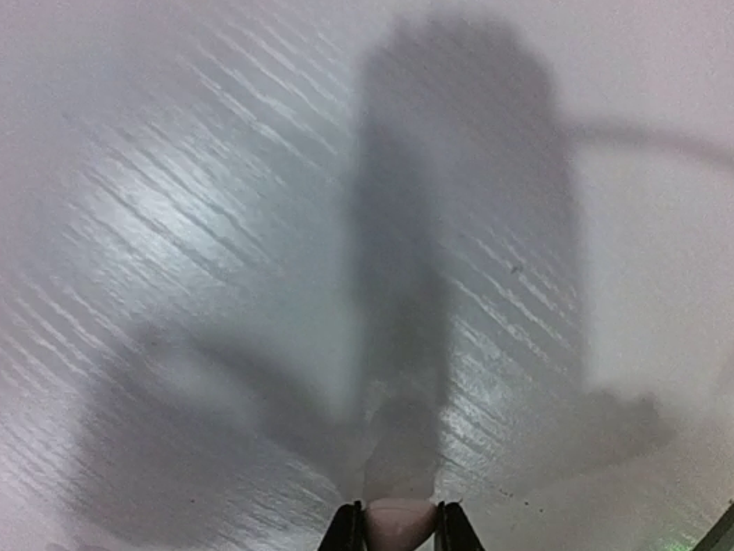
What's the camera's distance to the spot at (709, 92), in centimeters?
Looks like 9.1 cm.

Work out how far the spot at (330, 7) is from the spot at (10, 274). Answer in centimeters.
8.3 cm or so.

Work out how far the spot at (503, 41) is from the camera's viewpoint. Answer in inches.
Looks like 3.3 in.

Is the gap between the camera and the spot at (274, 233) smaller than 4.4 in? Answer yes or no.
Yes.

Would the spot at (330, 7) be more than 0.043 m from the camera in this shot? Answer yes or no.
Yes.

